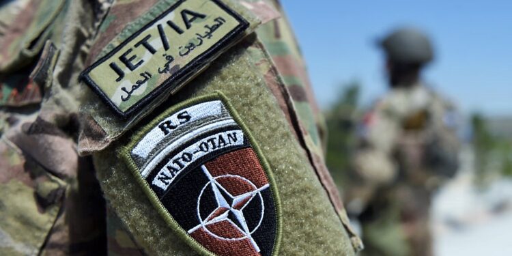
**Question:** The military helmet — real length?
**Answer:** 26 centimetres

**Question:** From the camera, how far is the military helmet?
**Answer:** 432 centimetres

